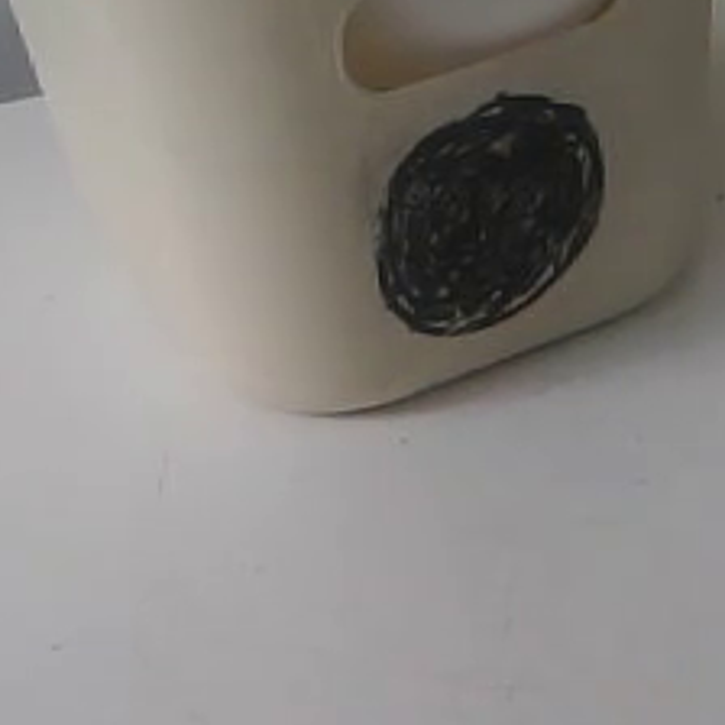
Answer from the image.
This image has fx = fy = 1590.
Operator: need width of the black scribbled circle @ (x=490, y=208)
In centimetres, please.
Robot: Close to 6.9 centimetres.
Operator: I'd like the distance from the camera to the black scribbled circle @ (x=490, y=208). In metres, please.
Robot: 0.430 metres, roughly.
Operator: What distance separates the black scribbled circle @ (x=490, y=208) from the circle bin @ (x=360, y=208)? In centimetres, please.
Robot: Around 3.8 centimetres, point to point.
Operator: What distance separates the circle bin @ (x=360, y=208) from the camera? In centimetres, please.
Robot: The depth is 41.5 centimetres.
